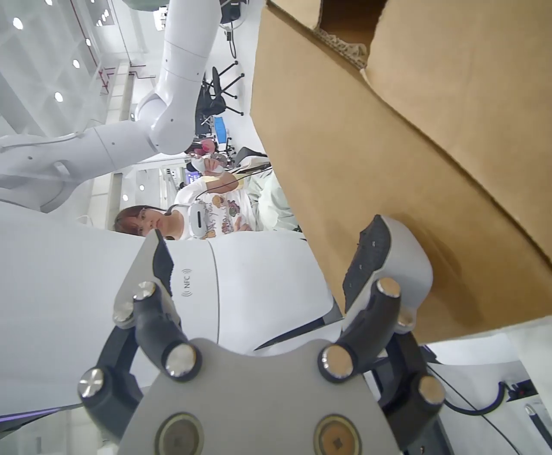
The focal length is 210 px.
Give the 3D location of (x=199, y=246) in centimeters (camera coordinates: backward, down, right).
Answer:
(-33.8, 4.5, -11.5)

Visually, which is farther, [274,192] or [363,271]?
[274,192]

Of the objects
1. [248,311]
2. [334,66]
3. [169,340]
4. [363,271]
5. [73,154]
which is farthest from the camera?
[73,154]

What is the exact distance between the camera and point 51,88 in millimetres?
3829

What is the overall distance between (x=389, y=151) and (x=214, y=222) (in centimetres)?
101.7

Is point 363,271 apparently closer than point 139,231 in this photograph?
Yes

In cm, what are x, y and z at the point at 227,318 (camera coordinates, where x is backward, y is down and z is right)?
(-27.5, 13.5, -5.7)

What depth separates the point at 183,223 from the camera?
105.1 cm

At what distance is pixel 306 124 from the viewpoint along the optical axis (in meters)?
0.161

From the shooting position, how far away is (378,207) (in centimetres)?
11.6

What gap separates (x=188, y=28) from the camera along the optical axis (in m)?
0.315

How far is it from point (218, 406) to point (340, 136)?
143mm

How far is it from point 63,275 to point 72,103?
6459 mm

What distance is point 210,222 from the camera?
105.5 cm

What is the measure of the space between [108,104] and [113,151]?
21.228ft

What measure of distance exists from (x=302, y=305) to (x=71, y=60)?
7.010 meters

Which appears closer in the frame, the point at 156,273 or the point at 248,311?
the point at 156,273

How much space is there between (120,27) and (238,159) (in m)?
6.041

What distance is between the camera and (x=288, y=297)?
318 millimetres

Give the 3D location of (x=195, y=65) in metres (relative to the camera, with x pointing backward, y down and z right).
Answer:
(-0.357, -0.277, -0.132)

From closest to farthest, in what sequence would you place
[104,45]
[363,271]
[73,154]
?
[363,271] < [73,154] < [104,45]

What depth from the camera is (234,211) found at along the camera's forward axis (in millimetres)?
1049

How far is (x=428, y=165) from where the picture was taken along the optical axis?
86mm
